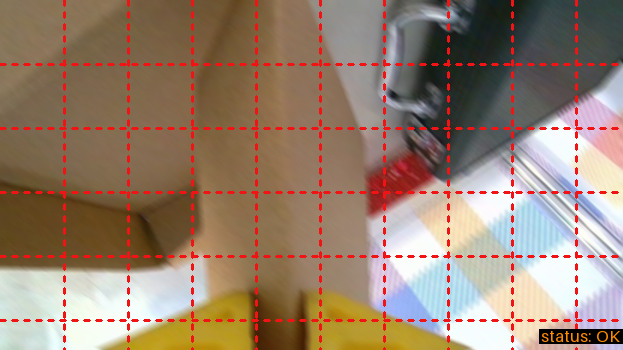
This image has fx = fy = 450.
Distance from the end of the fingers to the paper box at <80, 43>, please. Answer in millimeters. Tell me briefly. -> The separation between the fingertips and the paper box at <80, 43> measures 68 millimeters.
